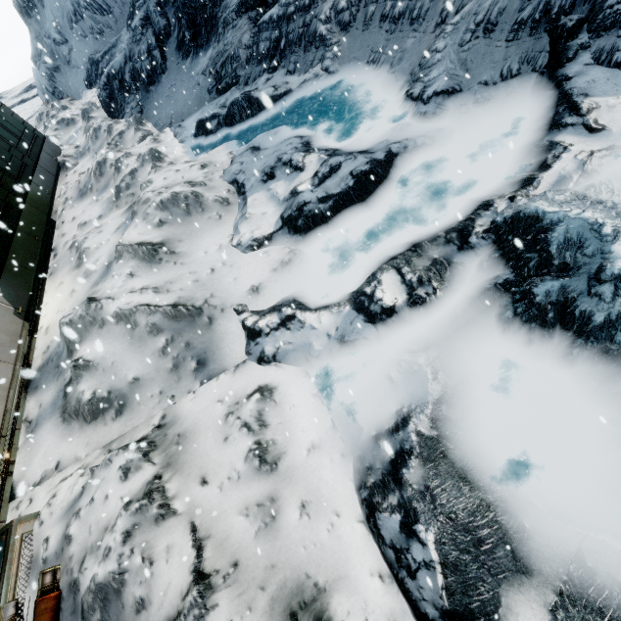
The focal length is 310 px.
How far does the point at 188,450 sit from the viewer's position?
472cm

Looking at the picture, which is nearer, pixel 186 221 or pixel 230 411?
pixel 230 411

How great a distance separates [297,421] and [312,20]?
38.3 ft

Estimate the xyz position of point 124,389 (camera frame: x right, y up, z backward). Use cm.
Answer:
(-350, -149, -590)

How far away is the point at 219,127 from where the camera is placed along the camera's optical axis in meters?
10.9

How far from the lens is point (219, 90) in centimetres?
1230

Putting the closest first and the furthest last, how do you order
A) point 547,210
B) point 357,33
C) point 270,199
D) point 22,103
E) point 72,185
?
point 547,210 < point 270,199 < point 357,33 < point 72,185 < point 22,103

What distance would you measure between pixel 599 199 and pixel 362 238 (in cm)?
343

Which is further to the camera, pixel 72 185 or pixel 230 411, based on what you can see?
pixel 72 185

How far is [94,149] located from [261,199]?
40.5 feet

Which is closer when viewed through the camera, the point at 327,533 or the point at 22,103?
the point at 327,533

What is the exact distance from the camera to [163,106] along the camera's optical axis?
14.1 m

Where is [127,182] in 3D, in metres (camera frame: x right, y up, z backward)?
(-6.08, 4.25, -10.42)

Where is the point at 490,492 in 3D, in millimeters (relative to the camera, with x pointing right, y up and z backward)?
(1944, -1968, -3392)

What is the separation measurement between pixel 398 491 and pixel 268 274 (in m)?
4.43

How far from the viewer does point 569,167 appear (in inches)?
176

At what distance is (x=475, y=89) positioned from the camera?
6.04m

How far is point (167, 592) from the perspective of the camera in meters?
3.51

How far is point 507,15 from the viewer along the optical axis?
591cm

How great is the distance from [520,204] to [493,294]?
134cm

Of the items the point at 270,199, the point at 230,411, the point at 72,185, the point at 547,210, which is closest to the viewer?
the point at 547,210

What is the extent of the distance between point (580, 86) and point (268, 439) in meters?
7.22

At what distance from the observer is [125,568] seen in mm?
3664
